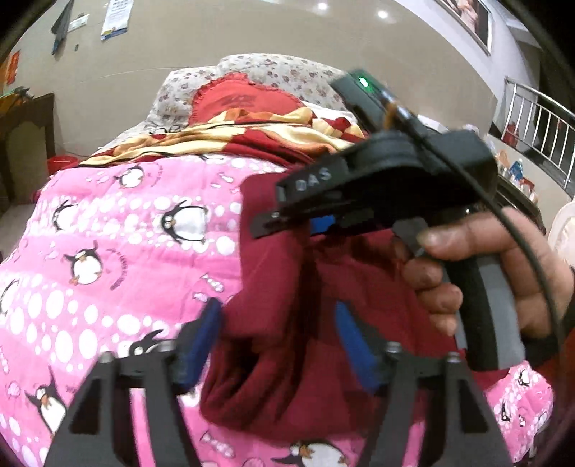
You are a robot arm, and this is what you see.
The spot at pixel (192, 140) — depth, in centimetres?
approx. 28.6 centimetres
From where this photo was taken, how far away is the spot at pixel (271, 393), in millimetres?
approx. 116 millimetres
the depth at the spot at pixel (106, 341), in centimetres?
approx. 11.7 centimetres
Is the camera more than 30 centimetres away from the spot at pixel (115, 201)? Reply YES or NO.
NO
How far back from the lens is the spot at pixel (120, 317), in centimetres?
approx. 13.5 centimetres
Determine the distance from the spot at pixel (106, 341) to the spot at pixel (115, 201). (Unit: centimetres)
approx. 16.0 centimetres
